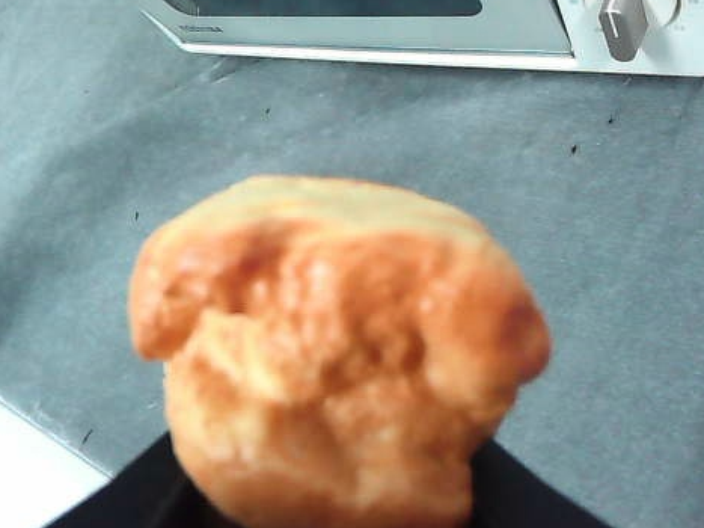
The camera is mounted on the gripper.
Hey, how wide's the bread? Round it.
2 inches.
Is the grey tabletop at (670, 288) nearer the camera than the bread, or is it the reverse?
The bread.
